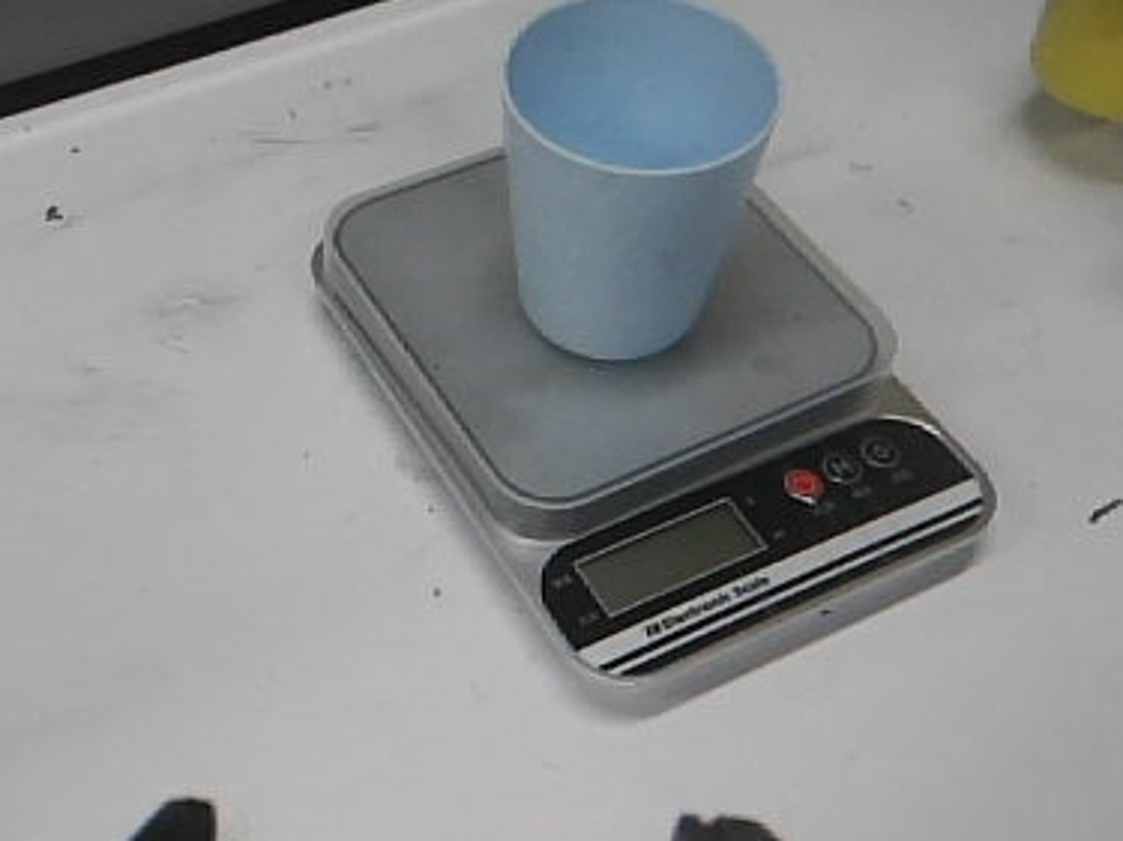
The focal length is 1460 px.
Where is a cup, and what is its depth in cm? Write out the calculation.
Location: (639, 100)
Opposite edges: (507, 176), (753, 176)
Apparent span = 753 - 507 = 246 px
Real span ≈ 6.6 cm
Depth = focal length * real span / apparent span = 1460 * 6.6 / 246 = 39.2 cm
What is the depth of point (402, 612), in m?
0.44
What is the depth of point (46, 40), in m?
0.56
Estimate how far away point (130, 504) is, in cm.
45.8
